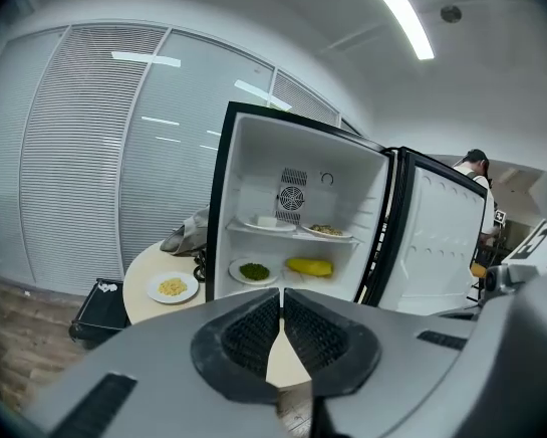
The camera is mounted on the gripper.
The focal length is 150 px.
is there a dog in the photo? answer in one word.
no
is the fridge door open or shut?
the fridge door is wide open.
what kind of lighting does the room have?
bright, cool white indoor lighting
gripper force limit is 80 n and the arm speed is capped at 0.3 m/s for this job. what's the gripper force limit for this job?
the gripper force limit is 80 n.
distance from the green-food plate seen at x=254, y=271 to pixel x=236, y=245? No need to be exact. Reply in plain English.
It's about 109 mm.
